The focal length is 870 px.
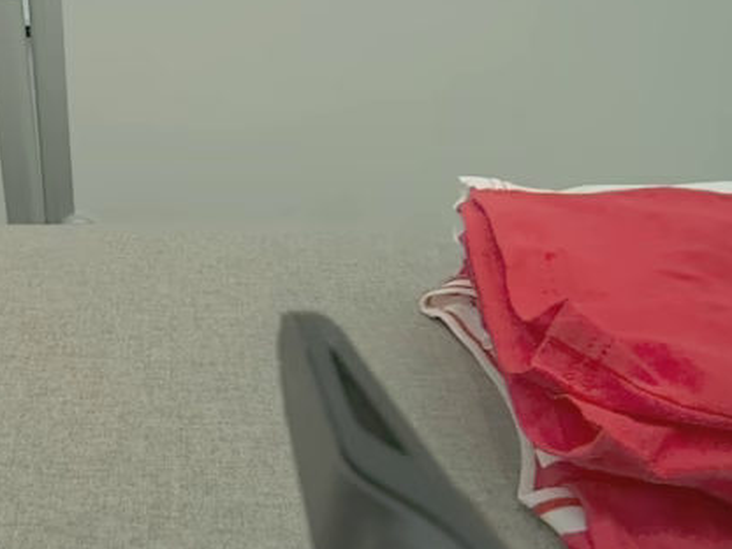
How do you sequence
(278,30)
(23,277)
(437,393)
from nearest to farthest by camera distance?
(437,393) < (23,277) < (278,30)

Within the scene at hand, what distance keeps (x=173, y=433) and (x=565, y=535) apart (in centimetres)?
13.5

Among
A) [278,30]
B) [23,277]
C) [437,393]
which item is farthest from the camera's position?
[278,30]

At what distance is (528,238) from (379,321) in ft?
0.290

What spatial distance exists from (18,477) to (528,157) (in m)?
0.683

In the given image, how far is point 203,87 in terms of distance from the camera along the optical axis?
81.3cm

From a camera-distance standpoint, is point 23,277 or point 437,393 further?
point 23,277

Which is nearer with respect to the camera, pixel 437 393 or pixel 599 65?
pixel 437 393

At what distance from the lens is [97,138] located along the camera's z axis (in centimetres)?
81.8

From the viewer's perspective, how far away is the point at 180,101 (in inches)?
32.11

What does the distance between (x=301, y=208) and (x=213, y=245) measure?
386 millimetres

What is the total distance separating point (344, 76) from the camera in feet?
2.731

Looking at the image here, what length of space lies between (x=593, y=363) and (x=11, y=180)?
0.656 meters

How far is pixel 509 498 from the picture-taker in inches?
12.94

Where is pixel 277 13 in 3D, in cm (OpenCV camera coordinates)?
(-7.7, -23.4, 79.6)

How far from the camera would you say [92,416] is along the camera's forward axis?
1.089 feet

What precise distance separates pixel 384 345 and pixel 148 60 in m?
0.491

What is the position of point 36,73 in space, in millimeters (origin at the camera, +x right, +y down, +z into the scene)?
(-302, -193, 777)

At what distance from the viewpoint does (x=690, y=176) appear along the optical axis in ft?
3.028

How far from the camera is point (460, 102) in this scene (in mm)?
862

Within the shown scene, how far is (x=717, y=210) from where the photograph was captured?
1.321 feet

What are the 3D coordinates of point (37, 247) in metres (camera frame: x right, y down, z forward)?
(-0.183, -0.015, 0.475)
